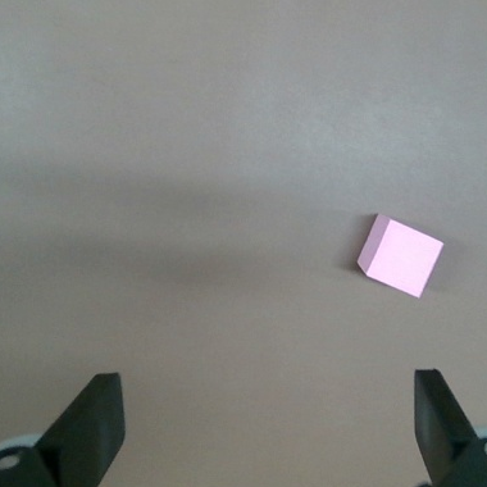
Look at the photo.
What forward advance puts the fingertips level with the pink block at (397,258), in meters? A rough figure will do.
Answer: Around 0.32m
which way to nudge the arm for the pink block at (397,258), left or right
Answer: Right
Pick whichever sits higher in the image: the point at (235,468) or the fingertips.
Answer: The fingertips
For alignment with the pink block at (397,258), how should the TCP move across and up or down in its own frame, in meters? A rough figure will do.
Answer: Right 0.11m / down 0.04m
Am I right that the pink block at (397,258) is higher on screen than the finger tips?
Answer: Yes
